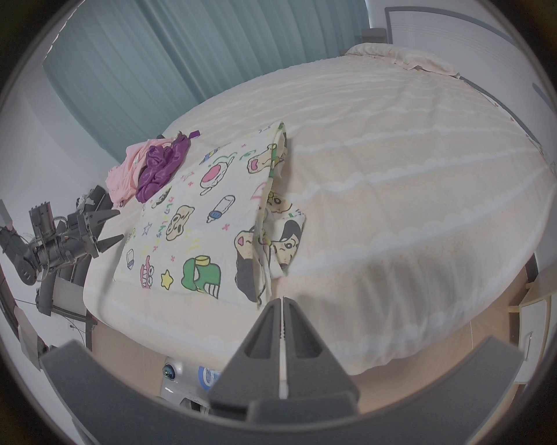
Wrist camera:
In the real scene, the spot at (276, 280) and the spot at (411, 219) are separated by 139mm, point to point.
Of the spot at (213, 147) and the spot at (318, 199), the one nearer the lens is the spot at (318, 199).
The camera sees the spot at (411, 219) at a depth of 111mm.
From the lens, the spot at (350, 261) is about 116mm away.
Relative to the camera, the spot at (402, 322) sits at a depth of 80mm.
